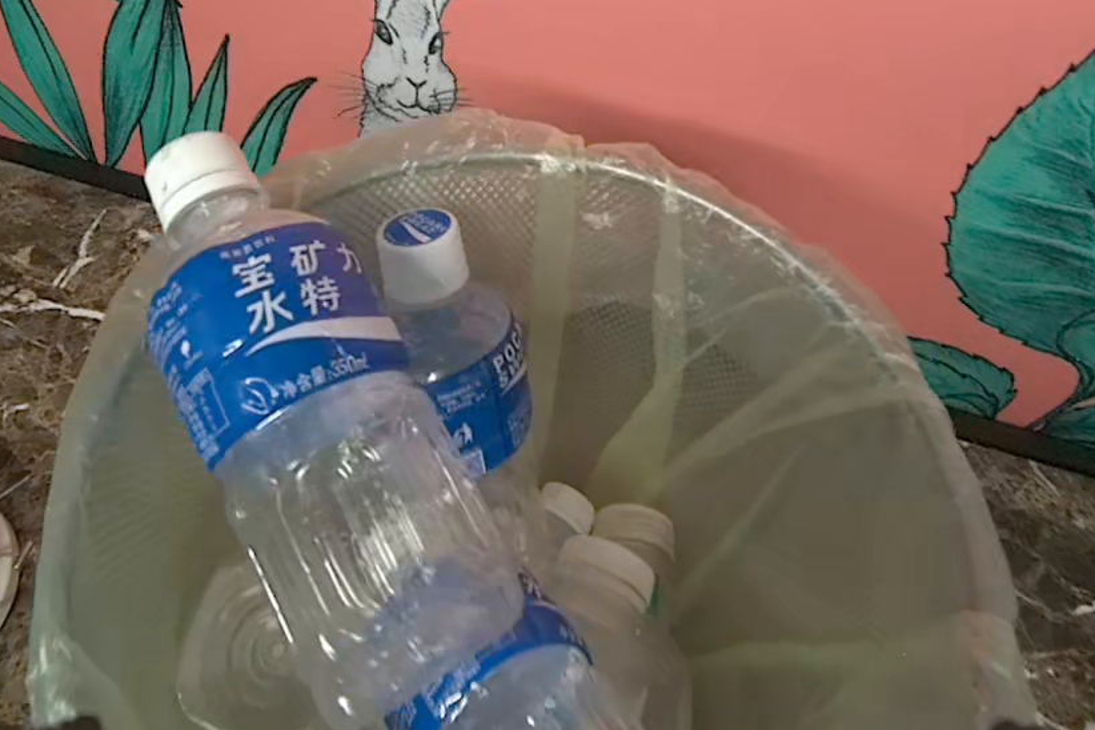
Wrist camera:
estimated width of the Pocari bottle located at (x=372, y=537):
6 centimetres
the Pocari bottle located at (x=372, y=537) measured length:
16 centimetres
